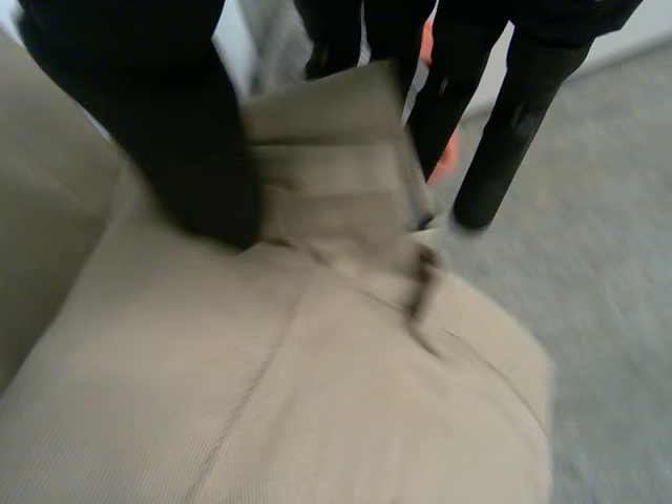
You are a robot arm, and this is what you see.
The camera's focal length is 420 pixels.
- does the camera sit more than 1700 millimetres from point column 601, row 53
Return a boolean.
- False
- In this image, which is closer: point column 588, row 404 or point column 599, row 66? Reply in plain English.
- Closer: point column 588, row 404
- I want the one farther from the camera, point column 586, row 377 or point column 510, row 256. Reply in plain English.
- Point column 510, row 256 is the farther one.
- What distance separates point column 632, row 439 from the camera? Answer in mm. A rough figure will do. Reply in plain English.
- Somewhere near 509 millimetres.
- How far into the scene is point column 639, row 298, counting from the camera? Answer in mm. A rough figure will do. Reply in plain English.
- I'd estimate 577 millimetres.
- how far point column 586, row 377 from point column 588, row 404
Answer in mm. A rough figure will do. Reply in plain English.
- Best guess: 36 millimetres.
